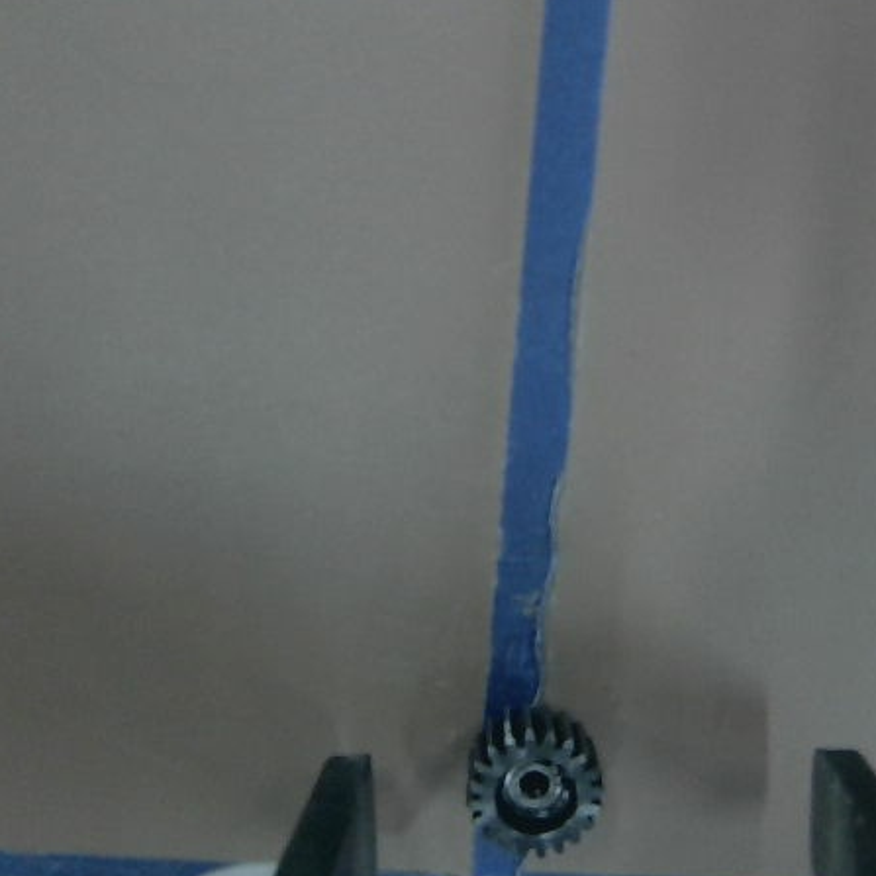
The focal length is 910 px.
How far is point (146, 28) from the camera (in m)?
0.14
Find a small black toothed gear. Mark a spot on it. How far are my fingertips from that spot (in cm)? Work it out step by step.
Where the fingertips would meet: pixel (589, 788), depth ~ 16.0 cm
Small black toothed gear: pixel (534, 790), depth ~ 14.9 cm
Forward = object depth - fingertip depth = 14.9 - 16.0 = -1.1 cm
Right of the fingertips ~ -1.0 cm
Down from the fingertips ~ -0.4 cm
Straight-line distance = sqrt(forward**2 + right**2 + down**2) = sqrt((-1.1)**2 + (-1.0)**2 + (-0.4)**2) = 1.5 cm
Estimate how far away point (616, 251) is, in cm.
14.3
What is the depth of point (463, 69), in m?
0.14
